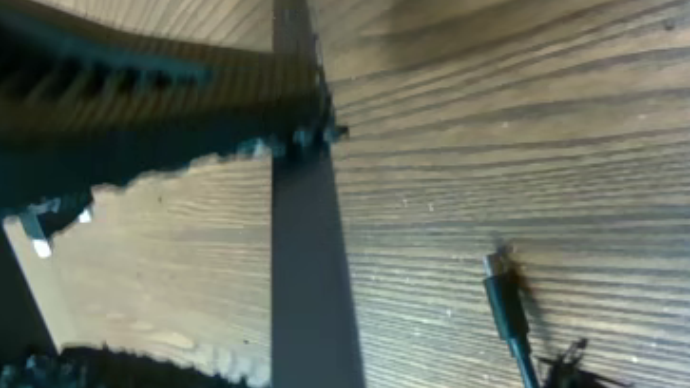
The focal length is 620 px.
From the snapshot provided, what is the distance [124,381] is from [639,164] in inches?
5.46

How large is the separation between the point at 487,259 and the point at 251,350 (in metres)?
0.230

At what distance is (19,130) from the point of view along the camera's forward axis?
64 millimetres

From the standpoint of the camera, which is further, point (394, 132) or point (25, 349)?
point (394, 132)

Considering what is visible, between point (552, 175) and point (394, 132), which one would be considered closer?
point (552, 175)

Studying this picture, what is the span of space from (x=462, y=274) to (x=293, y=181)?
0.490 feet

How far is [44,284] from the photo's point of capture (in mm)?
909

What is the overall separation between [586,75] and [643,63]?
15 millimetres

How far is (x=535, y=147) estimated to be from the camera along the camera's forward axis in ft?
0.601

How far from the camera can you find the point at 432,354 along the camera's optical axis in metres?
0.254

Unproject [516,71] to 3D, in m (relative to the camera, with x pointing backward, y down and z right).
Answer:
(-0.179, -0.035, 0.049)

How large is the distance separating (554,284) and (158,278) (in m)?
0.375

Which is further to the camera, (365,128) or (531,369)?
(365,128)

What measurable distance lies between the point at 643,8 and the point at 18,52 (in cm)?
13.5

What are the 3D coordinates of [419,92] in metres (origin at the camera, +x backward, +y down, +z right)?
(-0.211, -0.035, 0.025)

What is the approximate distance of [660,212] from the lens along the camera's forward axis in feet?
0.530

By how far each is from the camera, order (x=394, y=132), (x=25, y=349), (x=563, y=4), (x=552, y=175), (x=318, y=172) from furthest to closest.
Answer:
(x=394, y=132) > (x=552, y=175) > (x=563, y=4) > (x=25, y=349) > (x=318, y=172)

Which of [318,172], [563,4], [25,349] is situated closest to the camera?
[318,172]

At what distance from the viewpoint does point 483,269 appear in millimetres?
216

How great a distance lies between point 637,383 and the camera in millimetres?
185

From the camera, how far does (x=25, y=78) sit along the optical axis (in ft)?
0.298

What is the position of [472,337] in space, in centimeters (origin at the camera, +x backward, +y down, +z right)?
(-23.3, 5.3, 4.7)

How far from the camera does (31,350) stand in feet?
0.458
